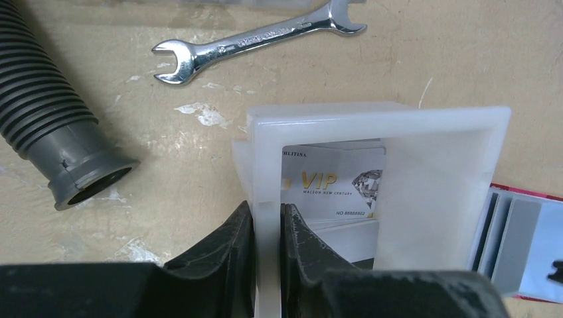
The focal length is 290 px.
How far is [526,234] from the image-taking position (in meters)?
0.261

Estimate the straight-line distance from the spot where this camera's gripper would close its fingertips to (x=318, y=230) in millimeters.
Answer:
74

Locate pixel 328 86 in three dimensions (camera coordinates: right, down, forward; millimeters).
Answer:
(35, -61, 235)

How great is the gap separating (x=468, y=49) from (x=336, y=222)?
0.194 metres

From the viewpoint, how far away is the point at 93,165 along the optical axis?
17.0 centimetres

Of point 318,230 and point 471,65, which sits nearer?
point 318,230

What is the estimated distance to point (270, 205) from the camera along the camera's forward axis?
11.1 centimetres

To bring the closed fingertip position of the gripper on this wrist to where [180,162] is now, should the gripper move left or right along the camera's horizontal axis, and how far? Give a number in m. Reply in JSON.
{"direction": "left", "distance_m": 0.074}

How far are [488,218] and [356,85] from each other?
6.34 inches

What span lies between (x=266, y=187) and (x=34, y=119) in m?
0.151

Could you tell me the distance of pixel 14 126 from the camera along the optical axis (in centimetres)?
16.2

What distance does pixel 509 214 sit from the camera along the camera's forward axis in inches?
9.51

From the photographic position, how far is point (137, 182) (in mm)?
218

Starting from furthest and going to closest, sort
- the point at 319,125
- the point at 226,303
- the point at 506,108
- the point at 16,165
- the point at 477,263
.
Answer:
the point at 477,263 > the point at 16,165 > the point at 506,108 > the point at 319,125 > the point at 226,303

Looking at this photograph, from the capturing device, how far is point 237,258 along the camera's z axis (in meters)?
0.079

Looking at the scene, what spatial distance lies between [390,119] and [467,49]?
7.80 inches

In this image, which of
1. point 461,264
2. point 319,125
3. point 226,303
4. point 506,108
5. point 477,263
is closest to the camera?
point 226,303

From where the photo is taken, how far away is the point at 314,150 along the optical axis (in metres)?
0.191

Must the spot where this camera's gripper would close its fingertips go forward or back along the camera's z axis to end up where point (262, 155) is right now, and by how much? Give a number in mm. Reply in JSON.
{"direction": "back", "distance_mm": 44}

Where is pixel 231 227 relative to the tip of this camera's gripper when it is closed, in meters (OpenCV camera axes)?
(-0.012, 0.000, -0.044)

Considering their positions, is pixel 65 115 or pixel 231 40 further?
pixel 231 40

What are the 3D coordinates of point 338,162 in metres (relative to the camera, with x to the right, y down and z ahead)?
(0.038, 0.002, 0.200)

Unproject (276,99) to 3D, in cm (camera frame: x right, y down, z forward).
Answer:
(-0.7, -4.8, 22.9)

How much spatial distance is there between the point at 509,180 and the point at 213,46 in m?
0.292

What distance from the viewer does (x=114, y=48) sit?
0.208 metres

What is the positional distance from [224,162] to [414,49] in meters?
0.187
